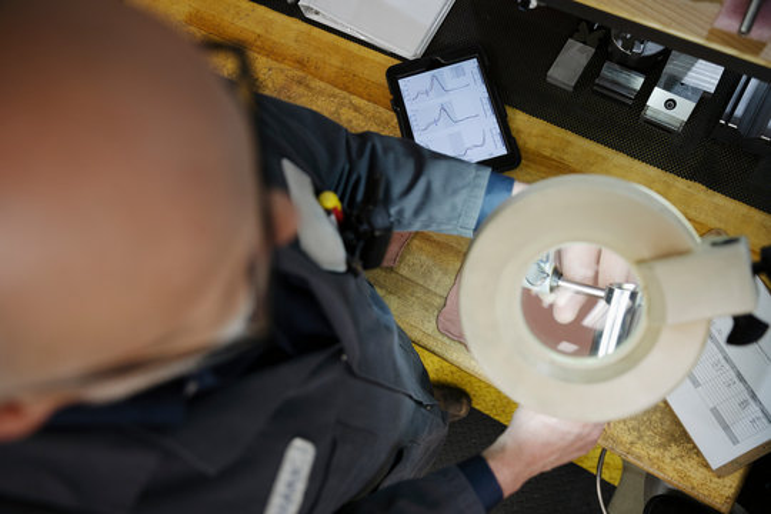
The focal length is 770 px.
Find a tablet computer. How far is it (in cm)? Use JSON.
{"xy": [453, 107], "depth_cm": 133.7}
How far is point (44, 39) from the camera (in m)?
0.68
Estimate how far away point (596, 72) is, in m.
1.35
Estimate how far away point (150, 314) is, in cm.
72.2
